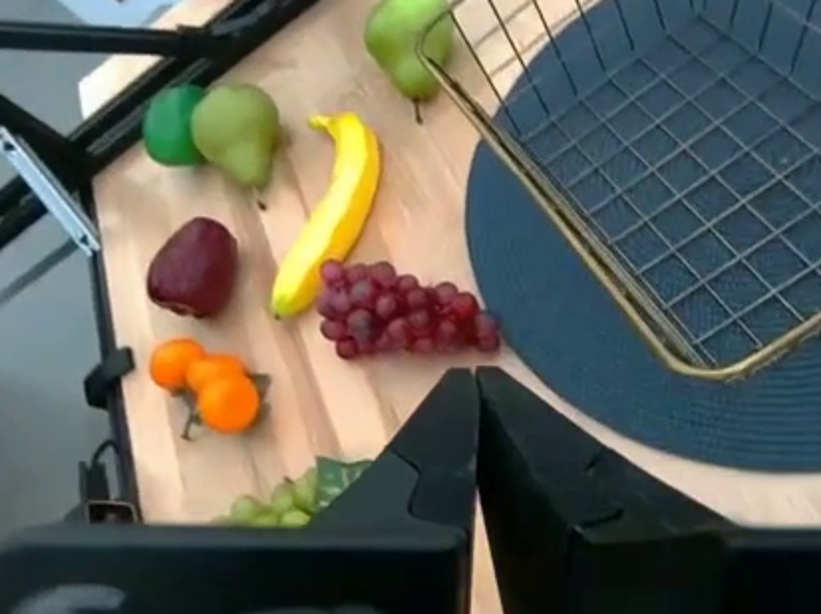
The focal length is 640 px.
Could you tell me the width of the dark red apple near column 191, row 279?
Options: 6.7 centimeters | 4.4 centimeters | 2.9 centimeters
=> 6.7 centimeters
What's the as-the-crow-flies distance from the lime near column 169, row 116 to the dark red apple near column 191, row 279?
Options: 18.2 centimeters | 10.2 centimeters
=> 18.2 centimeters
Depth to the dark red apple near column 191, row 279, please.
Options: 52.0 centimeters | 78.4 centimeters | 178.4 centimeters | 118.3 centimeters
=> 52.0 centimeters
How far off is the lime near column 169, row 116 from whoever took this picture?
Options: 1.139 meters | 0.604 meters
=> 0.604 meters
